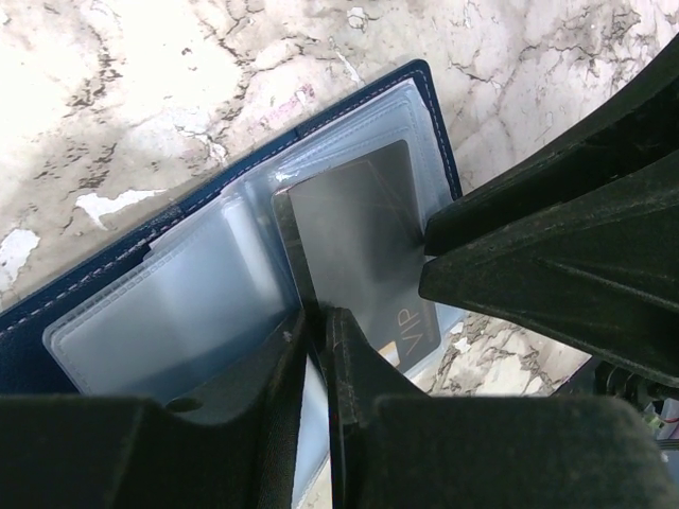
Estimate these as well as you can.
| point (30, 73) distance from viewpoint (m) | 0.100 |
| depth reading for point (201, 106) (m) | 0.124 |
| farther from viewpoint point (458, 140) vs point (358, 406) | point (458, 140) |
